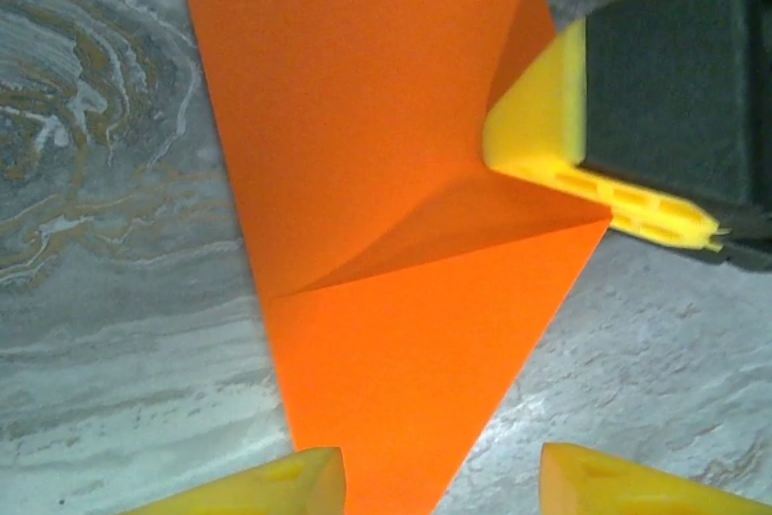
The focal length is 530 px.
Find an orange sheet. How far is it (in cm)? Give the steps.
Position in the image: (415, 270)
Endpoints: (256, 281), (584, 202)
Apparent size = √((584 - 256)² + (281 - 202)²) = 337 px
Physical size ≈ 9.3 cm
Depth = focal length × physical size / apparent size = 530 × 9.3 / 337 = 14.6 cm
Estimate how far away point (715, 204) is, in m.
0.105
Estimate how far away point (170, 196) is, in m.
0.138
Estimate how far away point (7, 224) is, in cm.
12.5
